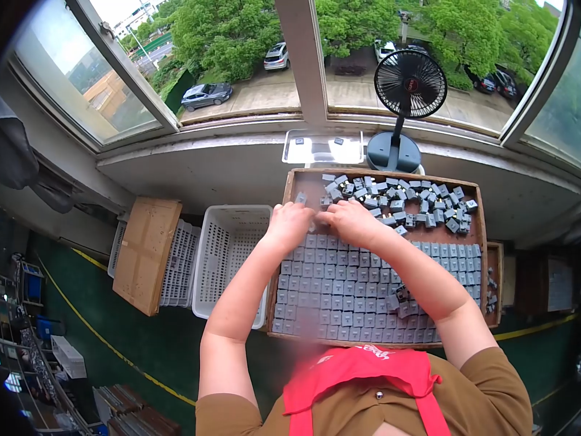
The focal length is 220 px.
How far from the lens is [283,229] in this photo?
415mm

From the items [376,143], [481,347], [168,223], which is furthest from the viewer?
[168,223]

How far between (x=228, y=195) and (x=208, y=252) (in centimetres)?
33.8

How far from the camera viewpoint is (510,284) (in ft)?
3.380

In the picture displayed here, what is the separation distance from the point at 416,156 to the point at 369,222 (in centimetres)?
34.4

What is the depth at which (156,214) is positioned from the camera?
3.638ft

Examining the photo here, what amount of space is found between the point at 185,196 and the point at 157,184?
0.233 metres

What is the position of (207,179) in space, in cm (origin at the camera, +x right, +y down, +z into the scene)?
(-46.4, -21.4, 117.4)

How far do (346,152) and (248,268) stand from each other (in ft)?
1.566

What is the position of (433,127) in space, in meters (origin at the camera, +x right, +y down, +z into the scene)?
(0.439, -0.285, 0.550)

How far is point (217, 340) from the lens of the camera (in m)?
0.299

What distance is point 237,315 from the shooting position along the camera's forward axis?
0.334 m

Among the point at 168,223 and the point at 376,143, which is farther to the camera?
the point at 168,223

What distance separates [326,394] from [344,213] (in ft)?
1.013

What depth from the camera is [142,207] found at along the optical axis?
1154 mm

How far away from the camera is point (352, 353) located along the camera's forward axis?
0.290m

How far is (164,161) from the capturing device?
1142 mm

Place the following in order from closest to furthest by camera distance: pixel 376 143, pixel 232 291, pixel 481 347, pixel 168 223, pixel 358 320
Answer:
1. pixel 481 347
2. pixel 232 291
3. pixel 358 320
4. pixel 376 143
5. pixel 168 223

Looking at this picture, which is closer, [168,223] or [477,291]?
[477,291]

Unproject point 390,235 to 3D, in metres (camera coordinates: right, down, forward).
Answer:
(0.167, 0.028, 0.349)

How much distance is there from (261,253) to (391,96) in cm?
43.0

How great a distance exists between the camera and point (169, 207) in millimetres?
1102

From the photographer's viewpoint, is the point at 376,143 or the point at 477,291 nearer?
the point at 477,291
